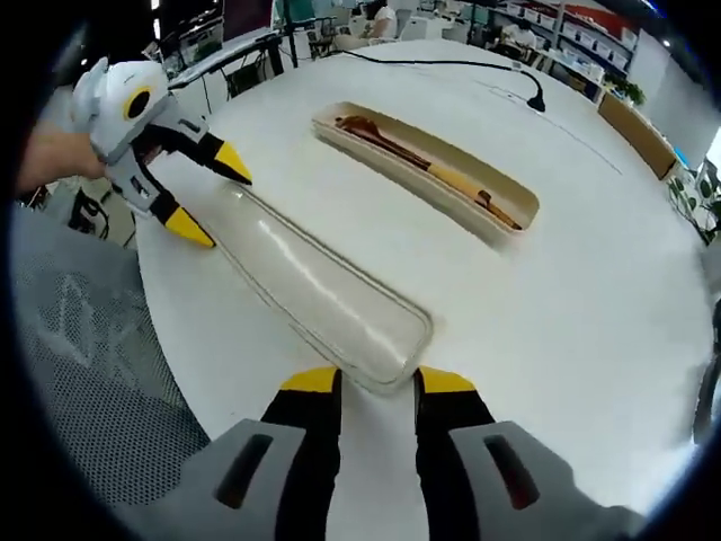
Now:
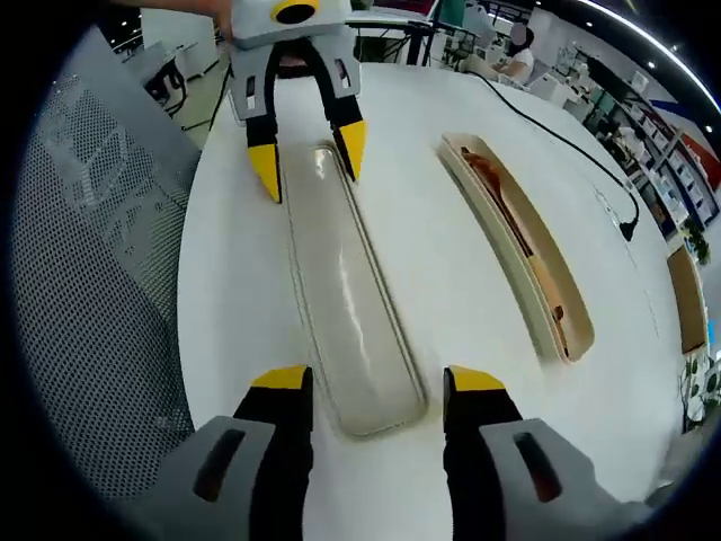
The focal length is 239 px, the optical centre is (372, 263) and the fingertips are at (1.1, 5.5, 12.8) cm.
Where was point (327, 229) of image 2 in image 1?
[264, 242]
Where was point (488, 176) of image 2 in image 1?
[366, 128]
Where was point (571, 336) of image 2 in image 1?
[514, 210]
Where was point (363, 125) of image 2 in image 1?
[228, 144]
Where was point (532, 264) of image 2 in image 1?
[433, 172]
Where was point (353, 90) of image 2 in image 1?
[203, 131]
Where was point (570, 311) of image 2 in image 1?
[499, 190]
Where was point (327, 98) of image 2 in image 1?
[191, 150]
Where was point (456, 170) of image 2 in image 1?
[336, 140]
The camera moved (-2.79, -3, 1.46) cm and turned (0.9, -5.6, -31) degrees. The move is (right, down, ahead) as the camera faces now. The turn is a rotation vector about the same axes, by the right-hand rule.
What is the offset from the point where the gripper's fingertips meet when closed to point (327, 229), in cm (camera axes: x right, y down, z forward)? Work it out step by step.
Match in image 1: (264, 242)
Lens distortion: too large to triangulate
Depth ≈ 16.7 cm
Right of the camera = (x − centre x) × depth ÷ focal length = (327 − 372) × 16.7 ÷ 239 = -3.1 cm
Down from the camera = (y − centre y) × depth ÷ focal length = (229 − 263) × 16.7 ÷ 239 = -2.4 cm
Offset = (right, down, depth) − fingertips = (-3.1, -2.4, 16.7) − (1.1, 5.5, 12.8) = (-4.2, -7.9, 3.9) cm
If I closed now, would that point be between the fingertips? no
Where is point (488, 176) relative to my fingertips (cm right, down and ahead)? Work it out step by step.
Match in image 1: (366, 128)
Lens distortion: too large to triangulate
Depth ≈ 19.8 cm
Right of the camera ≈ 11.1 cm
Down from the camera ≈ -8.4 cm
Offset = (right, down, depth) − fingertips = (11.1, -8.4, 19.8) − (1.1, 5.5, 12.8) = (10.0, -13.9, 7.0) cm
If I closed now, would that point be between the fingertips? no
